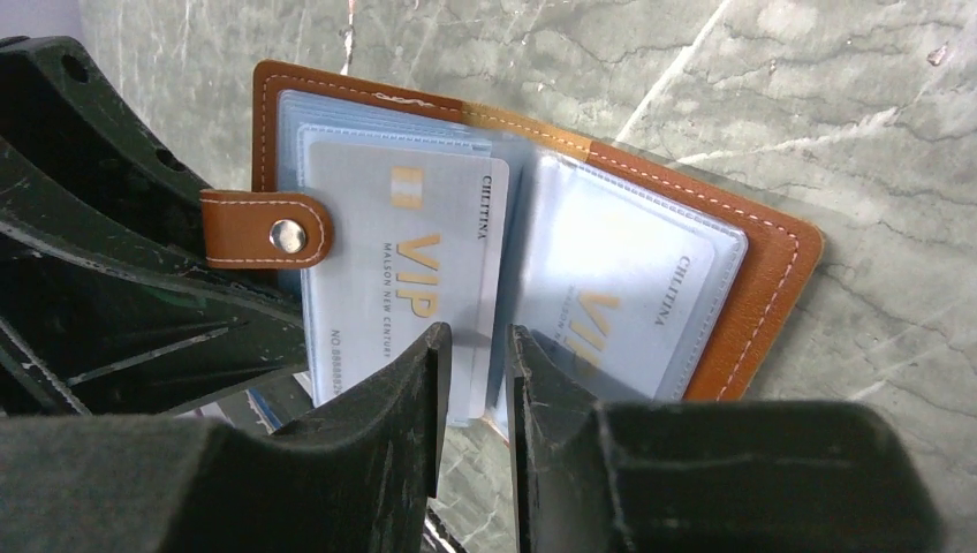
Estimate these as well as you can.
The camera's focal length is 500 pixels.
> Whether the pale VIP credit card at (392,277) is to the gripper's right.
no
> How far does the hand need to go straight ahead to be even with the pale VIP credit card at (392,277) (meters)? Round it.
0.01 meters
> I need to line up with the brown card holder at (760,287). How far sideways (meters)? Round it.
right: 0.06 meters
